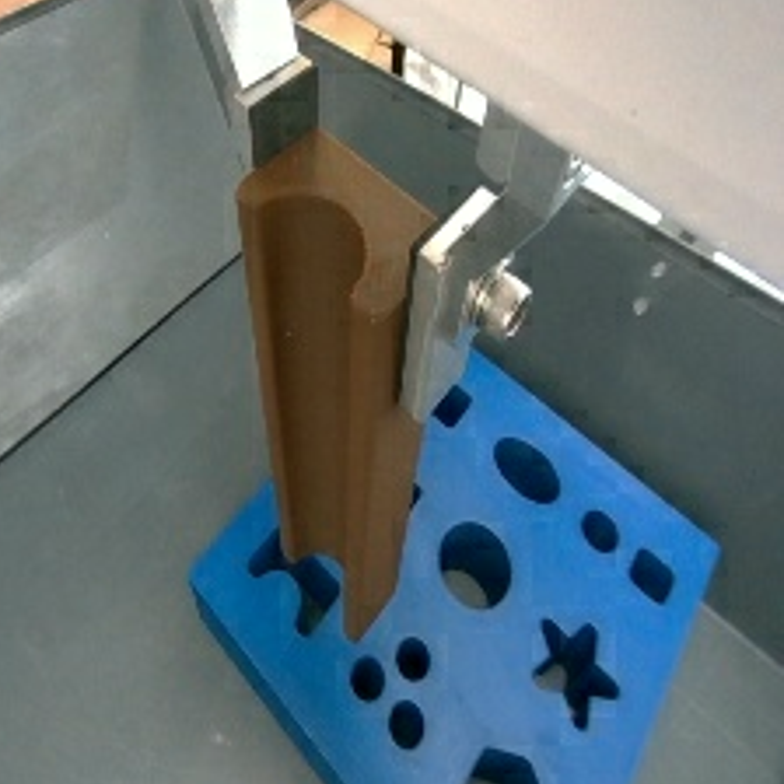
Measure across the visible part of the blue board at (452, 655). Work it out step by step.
Real size ≈ 24.5 cm
Opposite edges: (314, 761), (659, 498)
Size in the image = sqrt((659 - 314)^2 + (761 - 498)^2) = 434 px
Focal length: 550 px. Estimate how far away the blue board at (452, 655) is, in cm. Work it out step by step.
Depth = focal length * real size / size in the image = 550 * 24.5 / 434 = 31.0 cm
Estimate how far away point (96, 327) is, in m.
0.449
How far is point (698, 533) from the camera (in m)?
0.333
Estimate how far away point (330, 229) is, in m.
0.134
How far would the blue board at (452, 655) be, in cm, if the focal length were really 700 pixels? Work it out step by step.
Depth = focal length * real size / size in the image = 700 * 24.5 / 434 = 39.5 cm
